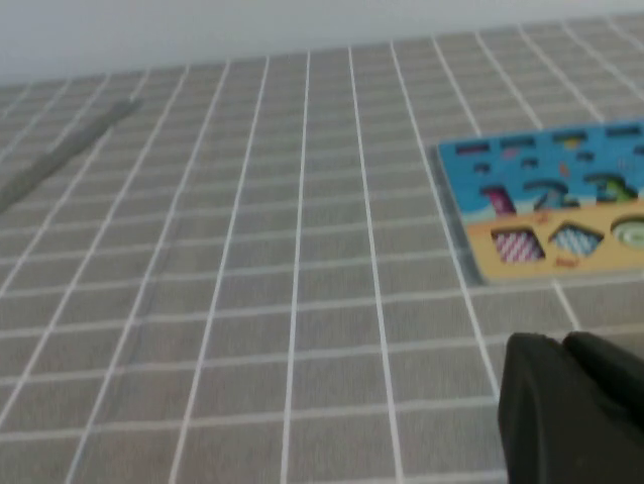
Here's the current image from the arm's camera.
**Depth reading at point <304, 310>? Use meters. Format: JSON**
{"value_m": 0.331}

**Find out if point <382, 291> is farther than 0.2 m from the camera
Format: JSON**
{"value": true}

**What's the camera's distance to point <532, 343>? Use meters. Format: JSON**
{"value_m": 0.109}

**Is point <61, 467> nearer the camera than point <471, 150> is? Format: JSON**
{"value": true}

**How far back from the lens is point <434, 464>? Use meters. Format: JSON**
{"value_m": 0.247}

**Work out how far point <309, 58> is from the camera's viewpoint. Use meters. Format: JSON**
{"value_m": 0.680}

